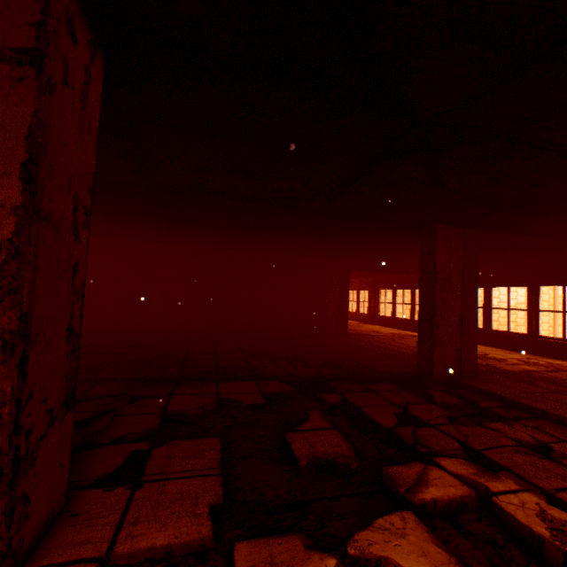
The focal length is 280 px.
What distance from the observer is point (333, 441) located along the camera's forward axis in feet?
8.30

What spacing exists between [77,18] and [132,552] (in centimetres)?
267

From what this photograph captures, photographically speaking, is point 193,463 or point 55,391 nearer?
point 55,391

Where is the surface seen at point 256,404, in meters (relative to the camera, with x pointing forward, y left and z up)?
(3.40, 0.32, -1.45)

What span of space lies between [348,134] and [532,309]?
8.74m

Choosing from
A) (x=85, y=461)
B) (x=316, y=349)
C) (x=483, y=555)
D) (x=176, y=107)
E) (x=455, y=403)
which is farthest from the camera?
(x=316, y=349)

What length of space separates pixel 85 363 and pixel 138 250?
15.2ft

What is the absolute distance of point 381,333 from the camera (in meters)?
11.2

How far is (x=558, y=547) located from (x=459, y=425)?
166 cm

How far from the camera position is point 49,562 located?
1.29 m

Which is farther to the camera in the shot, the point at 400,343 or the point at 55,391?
the point at 400,343

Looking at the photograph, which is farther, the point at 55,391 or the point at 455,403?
the point at 455,403

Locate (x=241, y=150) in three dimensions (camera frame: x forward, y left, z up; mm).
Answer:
(2959, 439, 1392)

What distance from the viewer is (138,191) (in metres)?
4.16

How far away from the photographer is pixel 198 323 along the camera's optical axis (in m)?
8.73

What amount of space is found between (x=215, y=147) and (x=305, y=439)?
297 cm

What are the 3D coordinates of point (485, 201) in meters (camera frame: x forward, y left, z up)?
(3.78, -2.70, 1.09)

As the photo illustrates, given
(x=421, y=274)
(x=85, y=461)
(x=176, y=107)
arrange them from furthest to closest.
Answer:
1. (x=421, y=274)
2. (x=176, y=107)
3. (x=85, y=461)

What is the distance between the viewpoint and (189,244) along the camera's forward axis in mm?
8406

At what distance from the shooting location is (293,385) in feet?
14.5

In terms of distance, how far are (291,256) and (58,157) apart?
8.31m

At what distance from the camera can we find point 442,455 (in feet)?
8.25

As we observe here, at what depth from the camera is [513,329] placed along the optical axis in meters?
50.6
